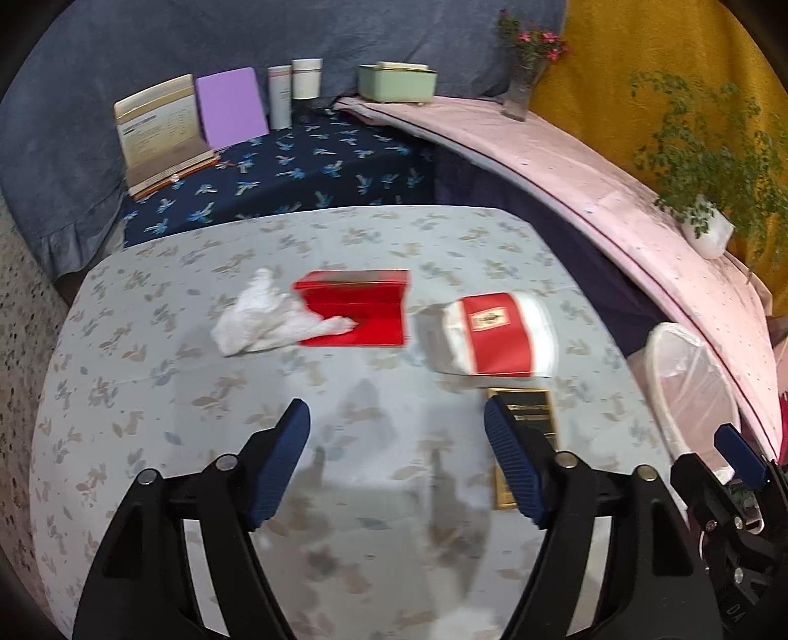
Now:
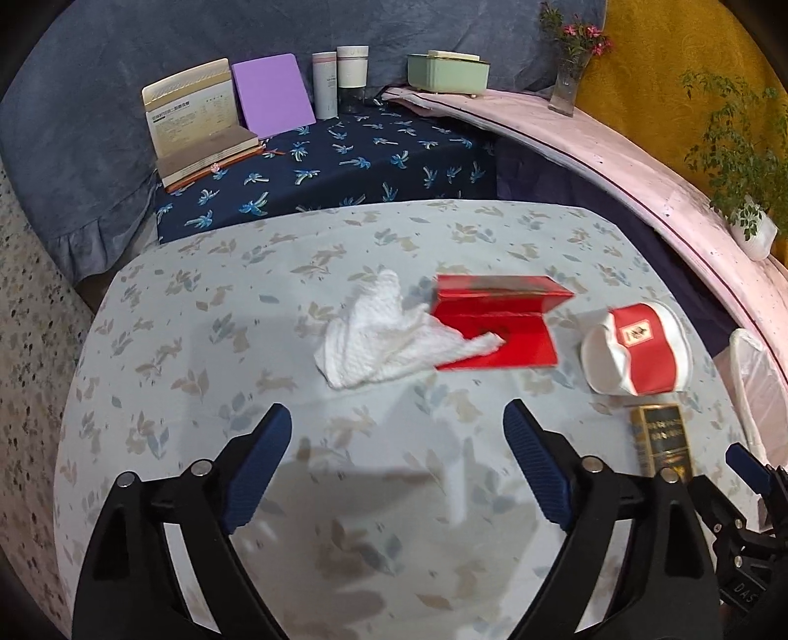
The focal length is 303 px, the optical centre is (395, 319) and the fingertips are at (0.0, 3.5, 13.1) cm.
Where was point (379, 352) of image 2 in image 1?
[253, 329]
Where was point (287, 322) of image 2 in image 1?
[203, 309]
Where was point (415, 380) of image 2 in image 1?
[282, 352]
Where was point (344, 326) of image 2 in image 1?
[231, 310]
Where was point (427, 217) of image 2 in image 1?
[327, 223]
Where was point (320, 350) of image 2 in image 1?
[215, 328]
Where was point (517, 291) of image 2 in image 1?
[353, 281]
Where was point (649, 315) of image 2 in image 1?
[507, 303]
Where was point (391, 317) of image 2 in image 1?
[262, 303]
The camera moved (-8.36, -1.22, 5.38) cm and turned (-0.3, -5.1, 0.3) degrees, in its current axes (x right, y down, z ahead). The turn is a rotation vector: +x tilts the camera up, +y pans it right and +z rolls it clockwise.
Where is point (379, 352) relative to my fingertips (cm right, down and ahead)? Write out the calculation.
Same point in image 1: (253, 329)
Lens distortion: too large to triangulate
Depth ≈ 17.7 cm
Right of the camera = (x − centre x) × depth ÷ focal length = (379 − 395) × 17.7 ÷ 303 = -0.9 cm
Down from the camera = (y − centre y) × depth ÷ focal length = (352 − 319) × 17.7 ÷ 303 = 1.9 cm
Offset = (right, down, depth) − fingertips = (-0.9, 1.9, 17.7) − (0.0, 3.5, 13.1) = (-0.9, -1.6, 4.6) cm
Between the fingers? no
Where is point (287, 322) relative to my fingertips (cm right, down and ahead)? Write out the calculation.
Same point in image 1: (203, 309)
Lens distortion: too large to triangulate
Depth ≈ 21.2 cm
Right of the camera ≈ -7.9 cm
Down from the camera ≈ 0.2 cm
Offset = (right, down, depth) − fingertips = (-7.9, 0.2, 21.2) − (0.0, 3.5, 13.1) = (-7.9, -3.3, 8.1) cm
Between the fingers? no
